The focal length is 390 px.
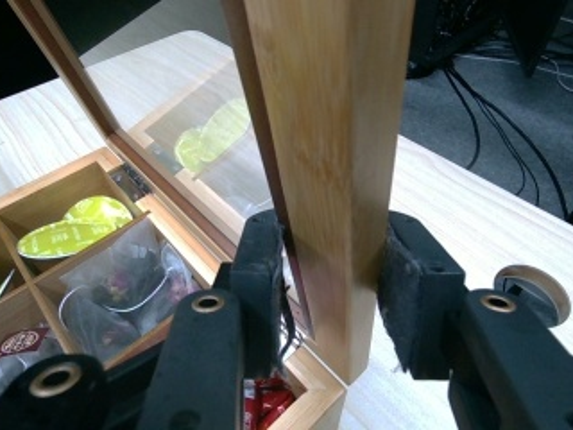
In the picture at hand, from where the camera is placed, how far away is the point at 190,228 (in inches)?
8.74

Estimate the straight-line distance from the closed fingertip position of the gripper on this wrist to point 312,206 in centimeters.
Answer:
3.5

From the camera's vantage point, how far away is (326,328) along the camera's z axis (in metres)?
0.115

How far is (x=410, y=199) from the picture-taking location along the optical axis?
1.095 ft

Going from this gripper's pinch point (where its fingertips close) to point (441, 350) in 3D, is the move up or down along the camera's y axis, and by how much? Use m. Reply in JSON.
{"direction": "down", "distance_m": 0.020}

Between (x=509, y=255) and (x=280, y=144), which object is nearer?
(x=280, y=144)

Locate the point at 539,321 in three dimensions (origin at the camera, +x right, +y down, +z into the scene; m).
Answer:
(0.041, 0.017, 0.062)

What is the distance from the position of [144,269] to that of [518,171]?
1.335 metres

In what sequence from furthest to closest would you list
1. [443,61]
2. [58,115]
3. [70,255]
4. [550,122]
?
1. [443,61]
2. [550,122]
3. [58,115]
4. [70,255]

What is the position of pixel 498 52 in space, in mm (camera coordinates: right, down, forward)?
(965, -737, 1734)

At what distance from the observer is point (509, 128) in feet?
4.537

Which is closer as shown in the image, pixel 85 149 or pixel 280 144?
pixel 280 144

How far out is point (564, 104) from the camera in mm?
1466

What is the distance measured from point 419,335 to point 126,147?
0.776 feet

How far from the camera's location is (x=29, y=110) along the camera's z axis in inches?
17.69

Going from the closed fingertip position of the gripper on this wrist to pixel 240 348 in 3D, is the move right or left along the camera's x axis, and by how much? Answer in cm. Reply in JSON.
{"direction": "left", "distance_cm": 1.8}

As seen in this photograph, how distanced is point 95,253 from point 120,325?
0.044m

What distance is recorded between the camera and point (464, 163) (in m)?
1.275

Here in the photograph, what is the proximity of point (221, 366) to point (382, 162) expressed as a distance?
0.042 metres

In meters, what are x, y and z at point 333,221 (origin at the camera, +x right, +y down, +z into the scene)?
(0.009, 0.001, 0.076)

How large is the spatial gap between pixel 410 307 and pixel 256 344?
0.031m

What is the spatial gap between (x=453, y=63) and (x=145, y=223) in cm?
181.2

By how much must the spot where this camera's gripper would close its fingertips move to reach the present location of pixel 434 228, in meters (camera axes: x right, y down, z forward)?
(0.109, 0.004, 0.200)

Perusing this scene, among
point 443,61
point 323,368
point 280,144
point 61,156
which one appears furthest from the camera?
point 443,61

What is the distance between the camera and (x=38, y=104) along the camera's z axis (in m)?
0.456

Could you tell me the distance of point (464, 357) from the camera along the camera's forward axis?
2.68 inches

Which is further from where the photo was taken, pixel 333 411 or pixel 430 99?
pixel 430 99
